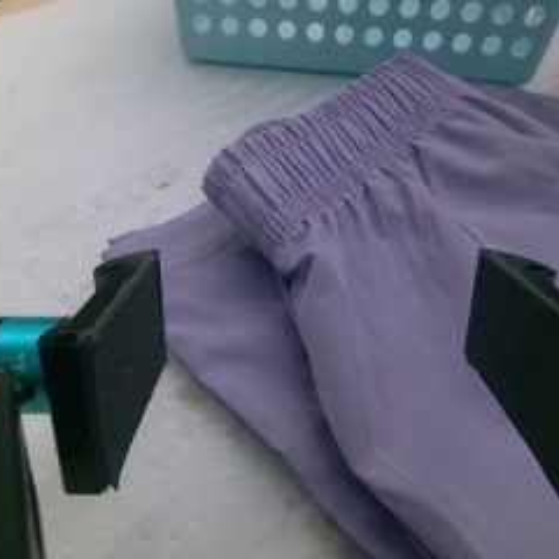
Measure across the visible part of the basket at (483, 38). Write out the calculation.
Actual size ≈ 19.4 cm
Edge pixels: (182, 41), (548, 41)
Apparent size = 548 − 182 = 366 px
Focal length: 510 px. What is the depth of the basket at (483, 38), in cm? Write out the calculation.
Distance from the camera = focal length × actual size ÷ apparent size = 510 × 19.4 ÷ 366 = 27.0 cm
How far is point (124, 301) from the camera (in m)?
0.084
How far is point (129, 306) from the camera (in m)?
0.085
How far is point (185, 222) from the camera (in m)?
0.188
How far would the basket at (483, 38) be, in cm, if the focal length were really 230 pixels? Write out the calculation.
Distance from the camera = focal length × actual size ÷ apparent size = 230 × 19.4 ÷ 366 = 12.2 cm
